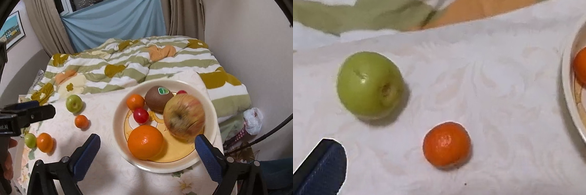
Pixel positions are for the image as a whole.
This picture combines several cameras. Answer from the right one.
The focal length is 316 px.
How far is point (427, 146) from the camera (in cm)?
21.5
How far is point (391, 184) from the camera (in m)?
0.221
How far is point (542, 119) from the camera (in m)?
0.262
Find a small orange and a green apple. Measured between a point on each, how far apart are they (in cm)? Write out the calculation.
Small orange: pixel (447, 145), depth ~ 21.3 cm
Green apple: pixel (371, 84), depth ~ 21.9 cm
Offset across the image ~ 7.0 cm
Depth offset = 21.9 - 21.3 = 0.6 cm
Distance = sqrt(offset across the image**2 + depth offset**2) = sqrt(7.0**2 + 0.6**2) = 7.0 cm
